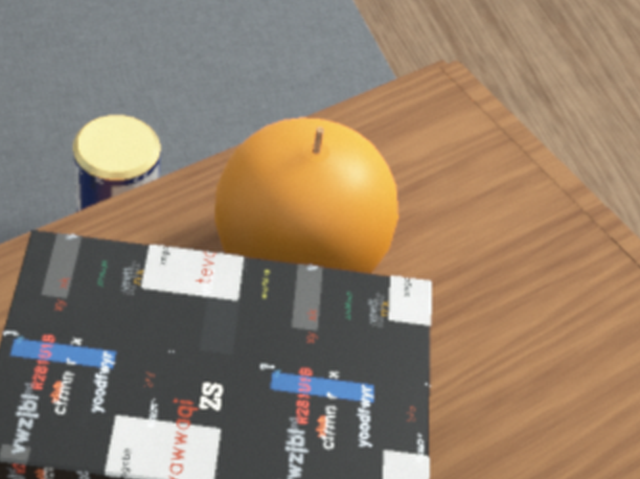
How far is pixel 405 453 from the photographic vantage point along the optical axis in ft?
1.022

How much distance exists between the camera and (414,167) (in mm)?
464

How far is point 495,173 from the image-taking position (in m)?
0.467

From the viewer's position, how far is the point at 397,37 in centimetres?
258.3

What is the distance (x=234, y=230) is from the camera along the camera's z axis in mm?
384

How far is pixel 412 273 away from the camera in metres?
0.430

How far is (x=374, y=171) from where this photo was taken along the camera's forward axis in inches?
15.23

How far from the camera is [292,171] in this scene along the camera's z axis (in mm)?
377

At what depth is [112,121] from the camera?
890mm
